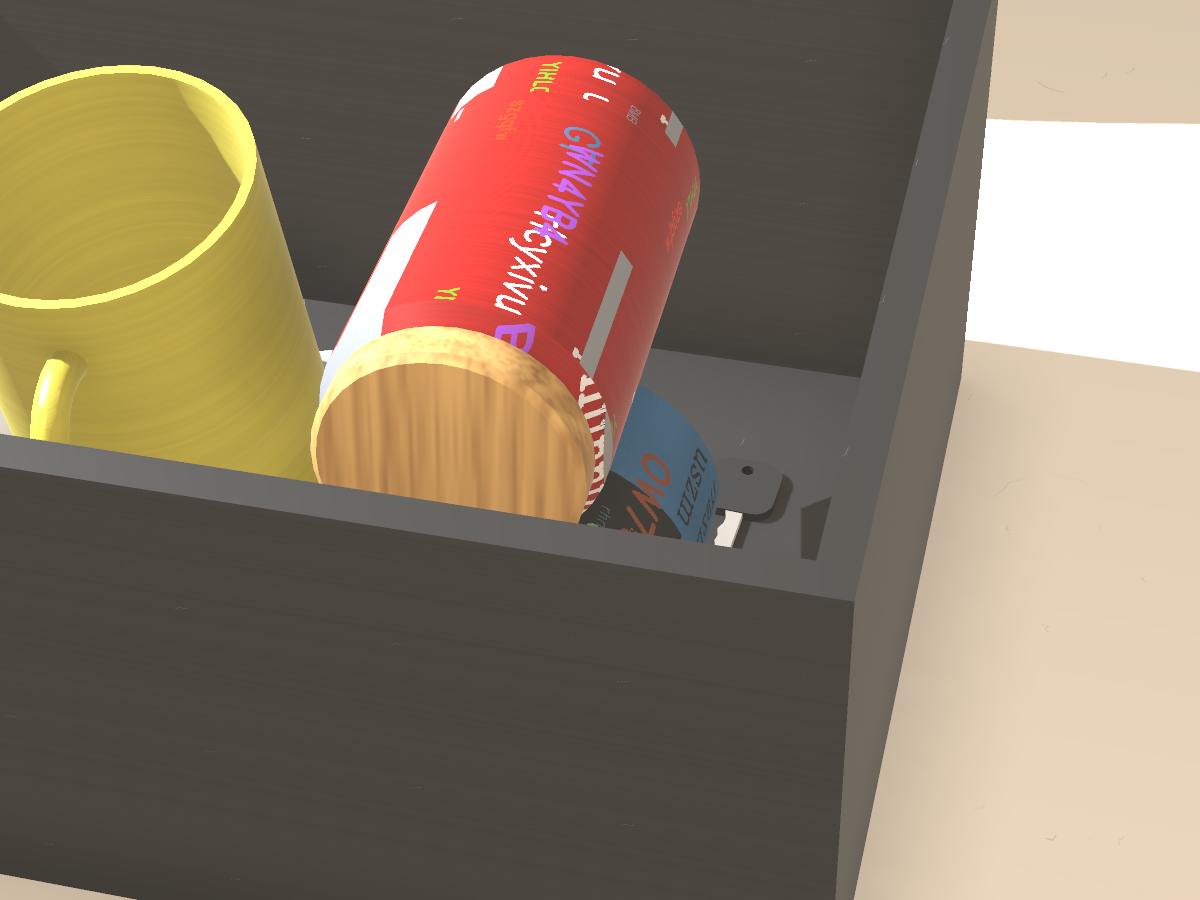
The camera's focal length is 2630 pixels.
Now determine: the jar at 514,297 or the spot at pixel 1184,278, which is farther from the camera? The spot at pixel 1184,278
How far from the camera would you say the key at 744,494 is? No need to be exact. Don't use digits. Eight hundred thirty-five millimetres
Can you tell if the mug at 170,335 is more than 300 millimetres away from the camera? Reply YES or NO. YES
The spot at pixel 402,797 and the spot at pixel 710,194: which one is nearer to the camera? The spot at pixel 402,797
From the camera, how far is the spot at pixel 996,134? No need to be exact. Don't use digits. Nine hundred seventy-three millimetres
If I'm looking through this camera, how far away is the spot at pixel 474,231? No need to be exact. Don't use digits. Six hundred seventy-two millimetres
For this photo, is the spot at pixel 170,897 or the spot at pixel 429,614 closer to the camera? The spot at pixel 429,614
